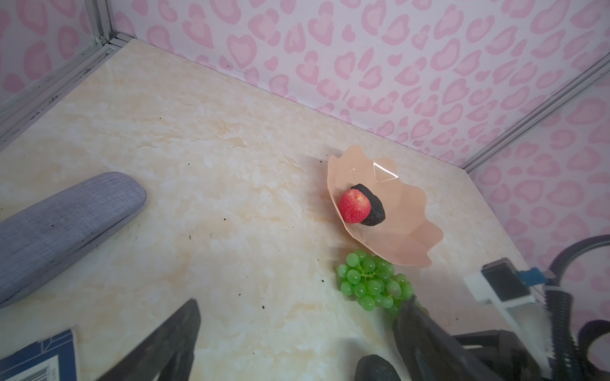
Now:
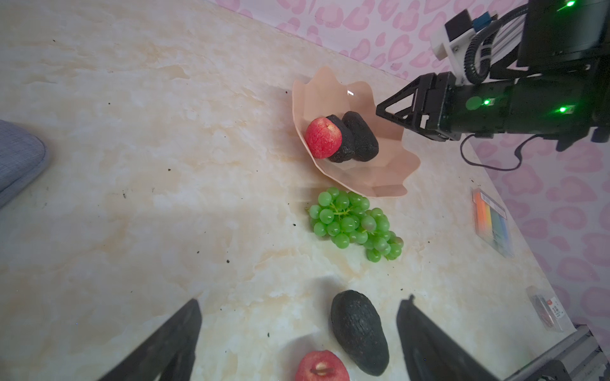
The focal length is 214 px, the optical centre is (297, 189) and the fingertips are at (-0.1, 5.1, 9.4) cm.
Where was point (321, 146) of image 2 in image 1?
[350, 213]
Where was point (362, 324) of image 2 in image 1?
out of view
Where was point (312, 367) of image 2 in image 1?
out of view
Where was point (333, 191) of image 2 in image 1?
[360, 253]
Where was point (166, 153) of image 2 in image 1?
[223, 206]
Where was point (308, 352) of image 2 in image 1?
out of view
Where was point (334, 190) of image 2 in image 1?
[361, 252]
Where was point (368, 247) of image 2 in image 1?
[393, 314]
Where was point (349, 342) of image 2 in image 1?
out of view
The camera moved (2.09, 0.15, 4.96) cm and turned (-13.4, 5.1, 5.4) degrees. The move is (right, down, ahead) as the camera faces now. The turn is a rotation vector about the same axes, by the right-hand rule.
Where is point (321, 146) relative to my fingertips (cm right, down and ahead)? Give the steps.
Match in image 1: (350, 213)
Lens distortion: small, but non-square pixels can throw off triangulation
Depth by eye ~ 31.5 cm
Right of the camera ~ 3.5 cm
Down from the camera ~ -6.0 cm
Offset = (right, down, depth) - fingertips = (3.5, -6.0, 31.5) - (-0.1, 5.1, 9.4) = (3.6, -11.1, 22.1) cm
Between the fingers? no
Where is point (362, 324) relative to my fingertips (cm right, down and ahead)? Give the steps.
Match in image 1: out of view, so can't triangulate
Depth by eye ~ 22.5 cm
Right of the camera ~ 6.8 cm
Down from the camera ~ 13.2 cm
Offset = (right, down, depth) - fingertips = (6.8, 13.2, 22.5) - (-0.1, 5.1, 9.4) = (6.9, 8.1, 13.1) cm
Between the fingers? no
